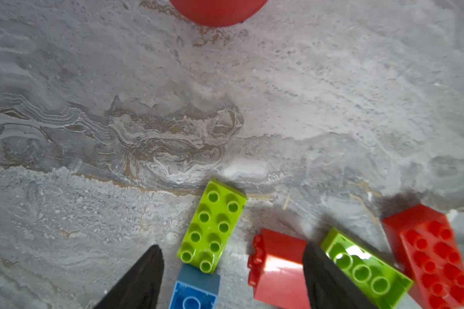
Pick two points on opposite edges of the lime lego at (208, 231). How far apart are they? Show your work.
Actual span: about 6.6 cm
Edge pixels: (193, 266), (229, 186)
Apparent span = sqrt((229 - 193)^2 + (266 - 186)^2) = 88 px
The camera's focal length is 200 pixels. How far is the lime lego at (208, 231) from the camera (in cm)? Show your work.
Depth = focal length * actual span / apparent span = 200 * 6.6 / 88 = 15.0 cm
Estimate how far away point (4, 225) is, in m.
0.169
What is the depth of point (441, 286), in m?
0.132
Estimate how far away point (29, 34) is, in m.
0.152
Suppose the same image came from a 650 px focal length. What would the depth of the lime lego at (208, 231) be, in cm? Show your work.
Depth = focal length * actual span / apparent span = 650 * 6.6 / 88 = 48.8 cm
